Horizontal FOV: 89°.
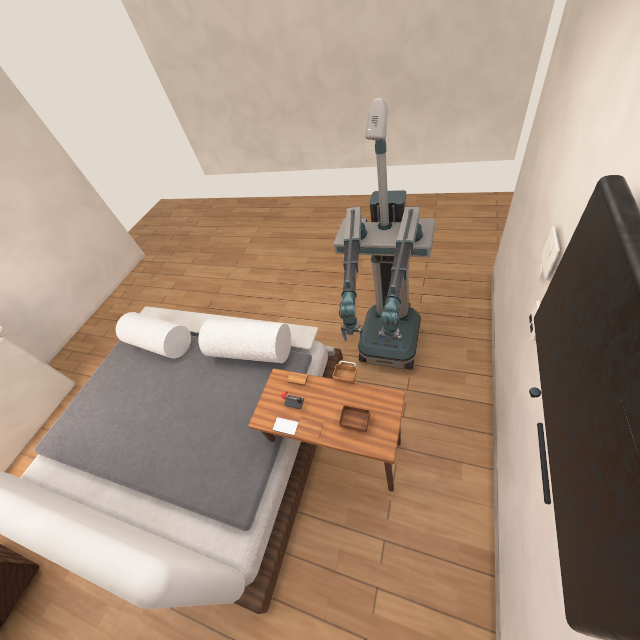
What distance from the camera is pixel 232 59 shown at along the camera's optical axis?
455.6cm

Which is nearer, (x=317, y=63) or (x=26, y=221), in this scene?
(x=26, y=221)

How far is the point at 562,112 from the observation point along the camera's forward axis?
5.331 ft

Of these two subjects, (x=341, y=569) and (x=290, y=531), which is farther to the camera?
(x=290, y=531)

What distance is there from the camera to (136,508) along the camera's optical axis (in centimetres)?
210.9

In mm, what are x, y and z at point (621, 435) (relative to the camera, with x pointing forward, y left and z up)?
(650, -600, -230)

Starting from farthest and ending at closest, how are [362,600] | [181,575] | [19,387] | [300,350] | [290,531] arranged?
[19,387], [300,350], [290,531], [362,600], [181,575]

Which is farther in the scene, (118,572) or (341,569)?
(341,569)

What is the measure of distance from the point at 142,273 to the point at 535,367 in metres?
4.670

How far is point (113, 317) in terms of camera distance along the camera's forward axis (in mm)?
4051

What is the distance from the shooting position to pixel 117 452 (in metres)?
2.314

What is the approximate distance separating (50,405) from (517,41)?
20.451 feet

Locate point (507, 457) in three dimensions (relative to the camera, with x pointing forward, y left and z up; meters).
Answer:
(1.919, -1.101, -0.808)

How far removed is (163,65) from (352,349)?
17.061 ft

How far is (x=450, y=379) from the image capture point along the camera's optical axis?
267.7cm

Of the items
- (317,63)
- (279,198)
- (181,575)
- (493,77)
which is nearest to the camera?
(181,575)

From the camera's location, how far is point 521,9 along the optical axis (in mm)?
3405

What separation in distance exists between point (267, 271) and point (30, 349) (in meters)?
2.720

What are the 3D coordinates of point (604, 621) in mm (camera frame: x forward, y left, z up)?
(637, -555, -588)

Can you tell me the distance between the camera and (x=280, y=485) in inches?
82.68

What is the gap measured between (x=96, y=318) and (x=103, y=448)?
234.7 centimetres

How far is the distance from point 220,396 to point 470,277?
103.86 inches

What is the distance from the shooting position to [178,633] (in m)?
1.992
